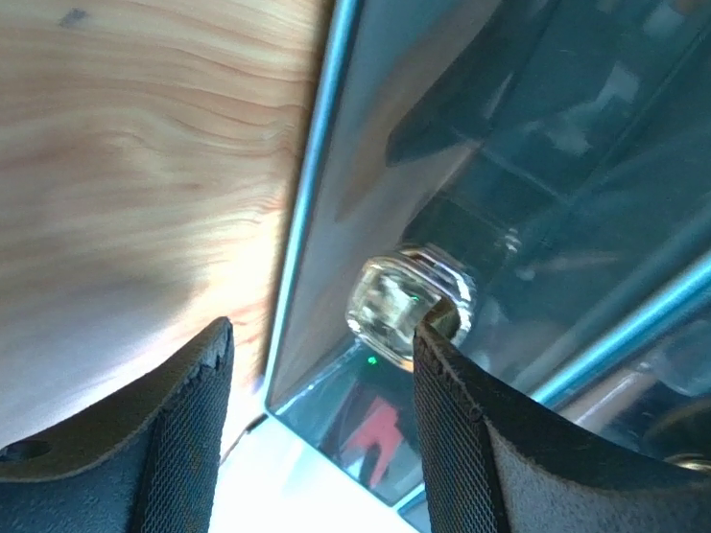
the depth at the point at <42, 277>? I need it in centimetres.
9.3 cm
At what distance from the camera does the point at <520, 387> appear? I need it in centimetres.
17.2 cm
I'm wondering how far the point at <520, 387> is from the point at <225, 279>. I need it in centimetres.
8.5 cm
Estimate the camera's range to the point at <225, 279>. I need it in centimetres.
16.6 cm
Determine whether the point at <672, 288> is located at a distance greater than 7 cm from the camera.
yes
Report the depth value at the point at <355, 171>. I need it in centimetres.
15.7 cm
